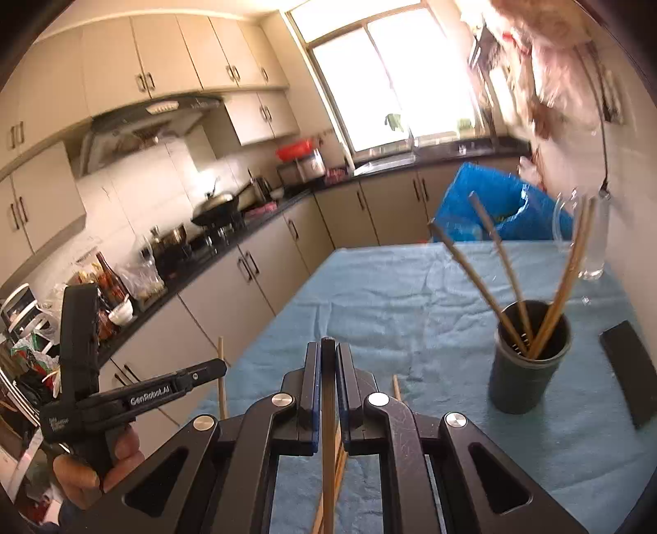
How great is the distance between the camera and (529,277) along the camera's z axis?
33.6cm

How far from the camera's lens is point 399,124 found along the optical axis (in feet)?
4.715

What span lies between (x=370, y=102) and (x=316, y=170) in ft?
2.723

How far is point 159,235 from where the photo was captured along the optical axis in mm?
1017

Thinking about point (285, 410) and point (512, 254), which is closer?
point (285, 410)

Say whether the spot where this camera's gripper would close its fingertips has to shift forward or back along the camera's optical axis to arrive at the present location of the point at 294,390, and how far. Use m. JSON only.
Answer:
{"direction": "back", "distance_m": 0.043}

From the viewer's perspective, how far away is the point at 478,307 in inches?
13.45

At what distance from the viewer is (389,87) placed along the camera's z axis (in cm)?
148.7

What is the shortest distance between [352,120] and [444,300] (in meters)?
2.017

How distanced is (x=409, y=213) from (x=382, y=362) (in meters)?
1.313

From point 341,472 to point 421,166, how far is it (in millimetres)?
1441

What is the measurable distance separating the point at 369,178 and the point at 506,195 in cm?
96.1

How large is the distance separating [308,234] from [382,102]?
4.179ft

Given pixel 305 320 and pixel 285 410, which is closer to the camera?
pixel 285 410

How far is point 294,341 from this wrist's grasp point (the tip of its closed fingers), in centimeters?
31.8

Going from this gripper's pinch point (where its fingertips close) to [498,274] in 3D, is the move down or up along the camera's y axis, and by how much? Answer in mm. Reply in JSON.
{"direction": "up", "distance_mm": 55}

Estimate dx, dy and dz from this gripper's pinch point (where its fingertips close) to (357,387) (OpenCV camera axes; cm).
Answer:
(1.1, 0.1, -4.3)

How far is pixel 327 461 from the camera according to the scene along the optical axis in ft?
0.333

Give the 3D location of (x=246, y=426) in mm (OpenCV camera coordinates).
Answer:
(-23, 42, 64)

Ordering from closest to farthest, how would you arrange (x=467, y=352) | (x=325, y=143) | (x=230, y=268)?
(x=467, y=352)
(x=230, y=268)
(x=325, y=143)

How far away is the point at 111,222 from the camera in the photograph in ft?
3.302

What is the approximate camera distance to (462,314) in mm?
345

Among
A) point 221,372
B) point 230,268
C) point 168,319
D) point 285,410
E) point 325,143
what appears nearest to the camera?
point 285,410

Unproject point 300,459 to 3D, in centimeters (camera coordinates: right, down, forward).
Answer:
(-2.7, 20.5, 24.1)

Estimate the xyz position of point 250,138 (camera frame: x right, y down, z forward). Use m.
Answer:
(-0.511, -1.021, 1.498)

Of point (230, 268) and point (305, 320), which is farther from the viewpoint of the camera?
point (230, 268)

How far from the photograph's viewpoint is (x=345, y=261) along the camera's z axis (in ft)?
2.097
